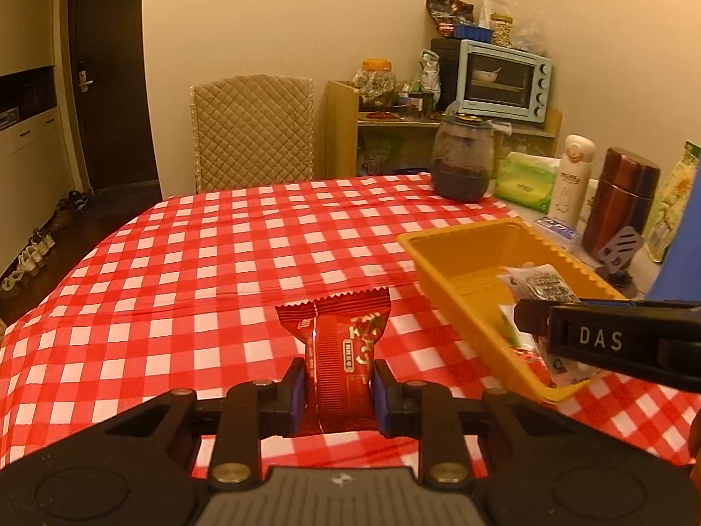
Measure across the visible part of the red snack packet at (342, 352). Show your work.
Real size ≈ 5.5 cm
Edges: (332, 297), (356, 430)
Size in pixels = sqrt((356 - 332)^2 + (430 - 297)^2) = 135 px
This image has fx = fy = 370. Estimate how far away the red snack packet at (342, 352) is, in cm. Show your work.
Depth = focal length * real size / size in pixels = 370 * 5.5 / 135 = 15.1 cm
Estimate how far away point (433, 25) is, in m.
1.276
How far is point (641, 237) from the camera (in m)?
0.426
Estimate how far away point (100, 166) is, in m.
2.600
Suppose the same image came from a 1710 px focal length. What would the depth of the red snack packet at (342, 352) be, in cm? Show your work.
Depth = focal length * real size / size in pixels = 1710 * 5.5 / 135 = 69.7 cm
